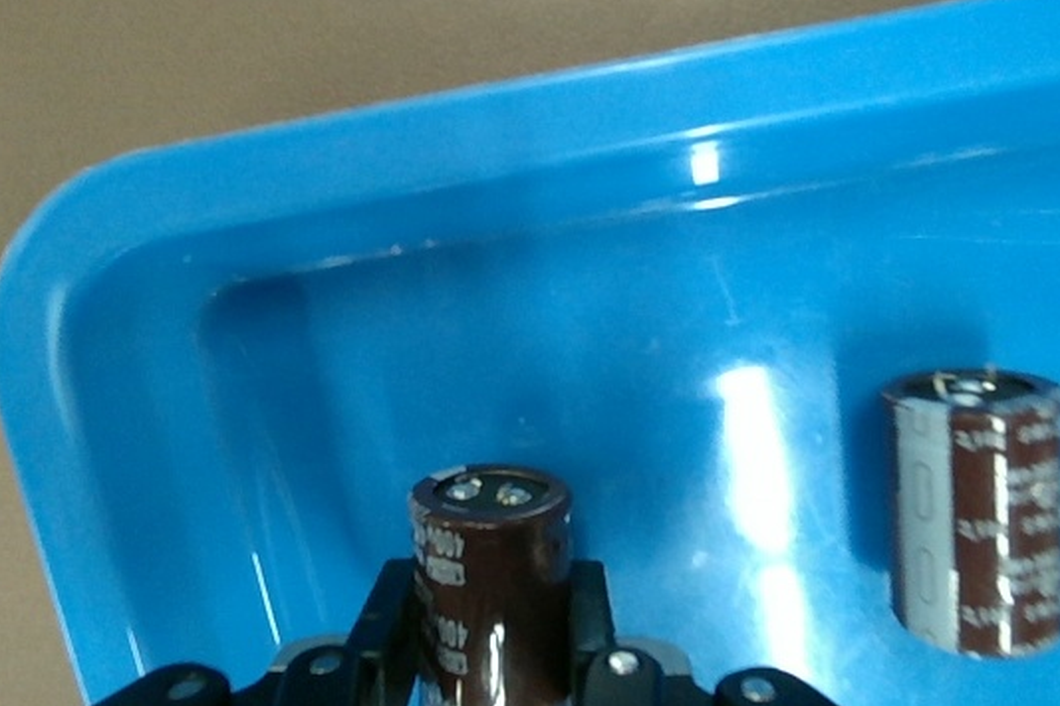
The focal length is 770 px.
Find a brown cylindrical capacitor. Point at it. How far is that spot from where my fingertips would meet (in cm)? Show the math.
Where the fingertips would meet: at (492, 634), depth ≈ 16.4 cm
Brown cylindrical capacitor: at (981, 478), depth ≈ 12.8 cm
Forward = object depth − fingertip depth = 12.8 − 16.4 = -3.6 cm
Right of the fingertips ≈ 8.4 cm
Down from the fingertips ≈ -4.0 cm
Straight-line distance = √(forward² + right² + down²) = √((-3.6)² + 8.4² + (-4.0)²) = 10.0 cm
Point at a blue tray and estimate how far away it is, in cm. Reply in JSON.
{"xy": [646, 276], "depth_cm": 15.2}
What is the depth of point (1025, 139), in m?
0.14
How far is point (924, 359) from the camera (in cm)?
15.3
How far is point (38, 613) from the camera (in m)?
0.17
